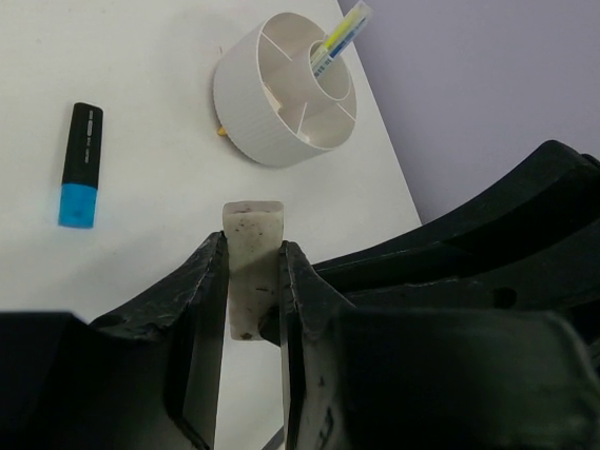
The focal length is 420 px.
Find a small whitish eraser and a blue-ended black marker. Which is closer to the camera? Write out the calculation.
Small whitish eraser: at (253, 222), depth: about 13.7 cm
Blue-ended black marker: at (77, 192), depth: about 32.3 cm
Depths: 13.7 < 32.3
Closer: small whitish eraser
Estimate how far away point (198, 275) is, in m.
0.105
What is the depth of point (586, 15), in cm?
51.7
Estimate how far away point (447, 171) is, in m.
0.700
